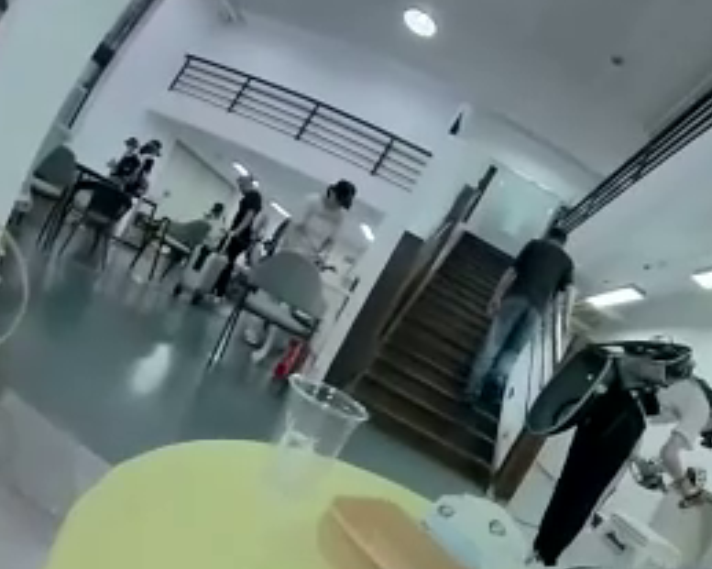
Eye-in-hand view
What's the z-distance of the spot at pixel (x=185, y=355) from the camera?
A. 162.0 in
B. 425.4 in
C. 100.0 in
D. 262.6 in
C. 100.0 in
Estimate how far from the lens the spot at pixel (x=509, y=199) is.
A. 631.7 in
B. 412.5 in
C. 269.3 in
C. 269.3 in
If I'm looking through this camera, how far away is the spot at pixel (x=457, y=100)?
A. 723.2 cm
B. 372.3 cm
A. 723.2 cm
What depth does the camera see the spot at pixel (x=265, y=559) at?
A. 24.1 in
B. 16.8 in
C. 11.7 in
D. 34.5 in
C. 11.7 in
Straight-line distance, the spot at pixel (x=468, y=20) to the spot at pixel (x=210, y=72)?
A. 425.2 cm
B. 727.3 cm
A. 425.2 cm
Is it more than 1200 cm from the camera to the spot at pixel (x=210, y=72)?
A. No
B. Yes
A. No
